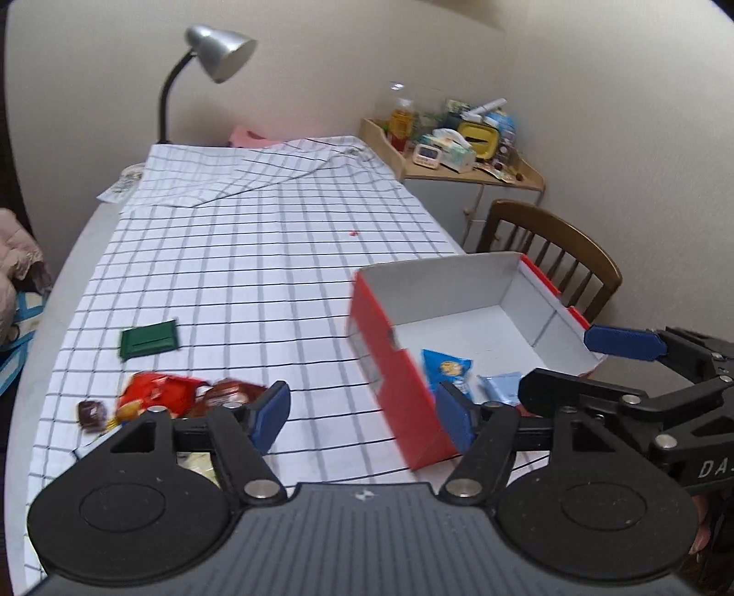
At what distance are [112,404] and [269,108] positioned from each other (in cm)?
96.6

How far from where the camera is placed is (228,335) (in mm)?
429

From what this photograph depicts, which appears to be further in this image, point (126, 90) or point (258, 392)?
point (126, 90)

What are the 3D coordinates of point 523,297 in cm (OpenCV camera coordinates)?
(25.2, -1.2, 50.0)

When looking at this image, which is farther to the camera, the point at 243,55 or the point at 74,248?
the point at 243,55

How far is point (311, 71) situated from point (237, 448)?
1.130 meters

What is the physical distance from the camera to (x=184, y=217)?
623 mm

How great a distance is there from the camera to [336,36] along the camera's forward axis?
828mm

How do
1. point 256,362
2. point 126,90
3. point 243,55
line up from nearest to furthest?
point 256,362 < point 243,55 < point 126,90

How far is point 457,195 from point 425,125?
0.293 m

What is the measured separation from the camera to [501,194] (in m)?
1.038

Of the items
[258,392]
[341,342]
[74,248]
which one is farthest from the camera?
[74,248]

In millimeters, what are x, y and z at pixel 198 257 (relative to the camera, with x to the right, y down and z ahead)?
(-282, -83, 538)

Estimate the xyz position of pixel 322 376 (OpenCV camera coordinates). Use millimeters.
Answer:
(-50, 85, 409)

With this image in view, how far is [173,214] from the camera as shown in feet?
2.044

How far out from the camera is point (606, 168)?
830 mm

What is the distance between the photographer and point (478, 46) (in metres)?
0.957

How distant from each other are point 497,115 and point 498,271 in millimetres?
931

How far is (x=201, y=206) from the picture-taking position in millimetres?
660

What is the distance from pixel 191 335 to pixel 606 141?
121.6cm

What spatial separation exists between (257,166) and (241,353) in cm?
60.6

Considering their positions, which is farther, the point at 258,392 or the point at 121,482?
the point at 258,392

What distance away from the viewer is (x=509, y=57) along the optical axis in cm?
100.8
